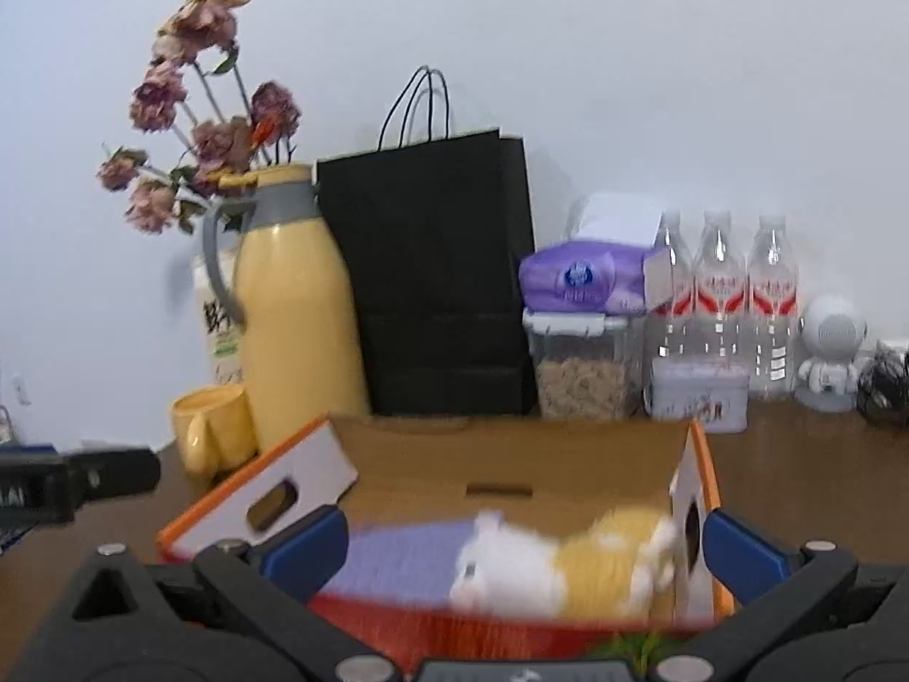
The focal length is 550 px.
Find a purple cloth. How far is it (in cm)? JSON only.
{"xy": [409, 562], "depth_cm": 37.0}
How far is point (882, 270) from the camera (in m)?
0.580
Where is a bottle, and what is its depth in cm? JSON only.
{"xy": [772, 257], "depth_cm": 58.4}
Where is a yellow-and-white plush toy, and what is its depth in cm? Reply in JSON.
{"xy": [605, 572], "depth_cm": 27.1}
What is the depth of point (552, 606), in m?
0.260
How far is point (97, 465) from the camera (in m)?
0.152
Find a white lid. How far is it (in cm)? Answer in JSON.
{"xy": [547, 324], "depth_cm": 56.0}
